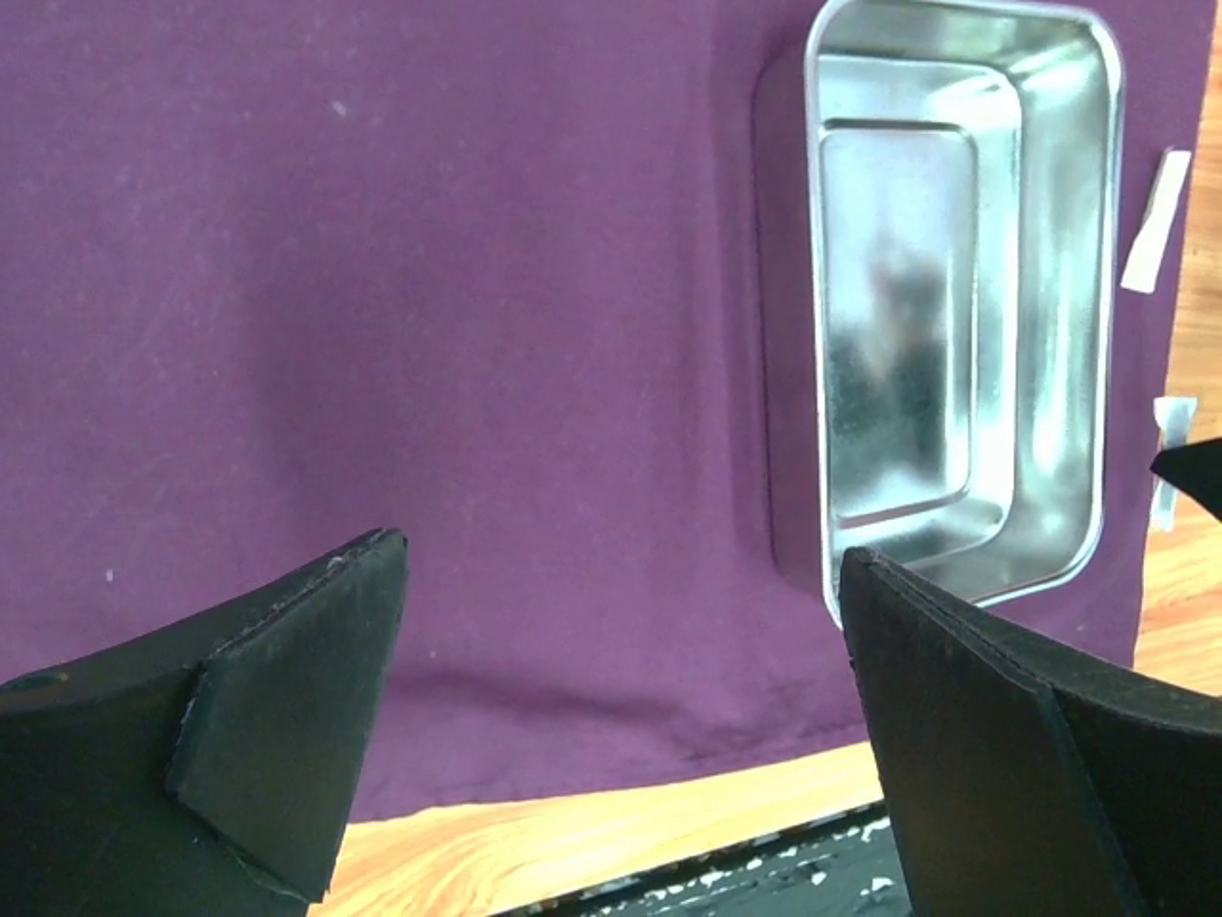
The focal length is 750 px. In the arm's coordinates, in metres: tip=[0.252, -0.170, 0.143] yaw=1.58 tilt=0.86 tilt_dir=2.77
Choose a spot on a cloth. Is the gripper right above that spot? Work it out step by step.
Cloth: pixel (354, 266)
Spot straight below the gripper: (481, 483)
Error right in the picture ≈ -0.042 m
Error up in the picture ≈ 0.072 m
Picture right, in the arm's axes = (cos(yaw), sin(yaw)) = (cos(1.58), sin(1.58)) = (-0.009, 1.000)
Picture up, in the arm's axes = (-sin(yaw), cos(yaw)) = (-1.000, -0.009)
Move = error right × picture right + error up × picture up = -0.042 × (-0.009, 1.000) + 0.072 × (-1.000, -0.009) = (-0.072, -0.043) m
New position = tip + move = (0.252, -0.170) + (-0.072, -0.043) = (0.180, -0.213) m
Distance to move = √((-0.072)² + (-0.043)²) = 0.084 m
Lined up (within 0.02 m)? 0.084 ≥ 0.02, so no
